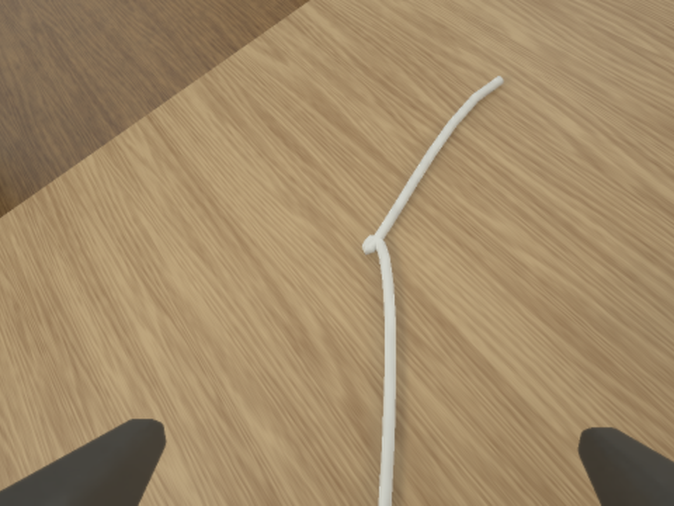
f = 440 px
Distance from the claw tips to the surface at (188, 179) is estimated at 20.7 cm.
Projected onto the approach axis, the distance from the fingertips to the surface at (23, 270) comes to 15.1 cm.
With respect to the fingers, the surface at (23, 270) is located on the left.
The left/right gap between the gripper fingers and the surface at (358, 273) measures 0.6 cm left.
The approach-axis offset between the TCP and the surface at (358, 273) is 12.2 cm.
